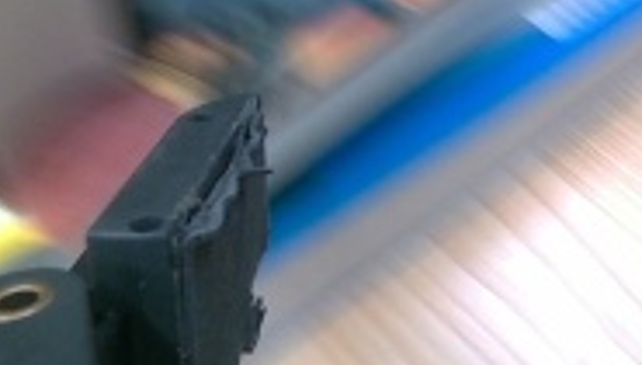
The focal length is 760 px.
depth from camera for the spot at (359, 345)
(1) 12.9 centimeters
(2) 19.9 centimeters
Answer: 2
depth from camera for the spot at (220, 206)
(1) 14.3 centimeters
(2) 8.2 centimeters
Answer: 2
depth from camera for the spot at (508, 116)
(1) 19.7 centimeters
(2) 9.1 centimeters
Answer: 1
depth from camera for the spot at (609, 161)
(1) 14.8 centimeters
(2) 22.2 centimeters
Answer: 2
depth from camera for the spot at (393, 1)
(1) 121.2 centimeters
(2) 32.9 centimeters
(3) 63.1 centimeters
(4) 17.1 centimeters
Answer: 4
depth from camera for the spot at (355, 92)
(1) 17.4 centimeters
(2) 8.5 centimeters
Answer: 1
